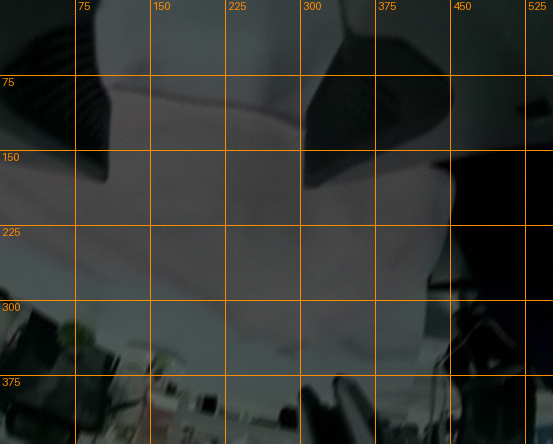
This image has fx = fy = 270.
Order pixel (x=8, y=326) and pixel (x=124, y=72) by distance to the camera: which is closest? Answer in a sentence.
When pixel (x=8, y=326) and pixel (x=124, y=72) are compared by distance to the camera, the closer is pixel (x=124, y=72).
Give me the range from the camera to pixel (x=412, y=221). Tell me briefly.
Looking through the camera, pixel (x=412, y=221) is about 24.8 cm away.
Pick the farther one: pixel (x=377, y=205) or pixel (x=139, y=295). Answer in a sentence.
Out of pixel (x=377, y=205) and pixel (x=139, y=295), the one further from the camera is pixel (x=139, y=295).
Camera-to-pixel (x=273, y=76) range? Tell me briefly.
Measured from the camera, pixel (x=273, y=76) is 18.0 cm away.
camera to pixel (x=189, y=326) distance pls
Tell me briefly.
The distance from the camera to pixel (x=189, y=326) is 40.0 cm.
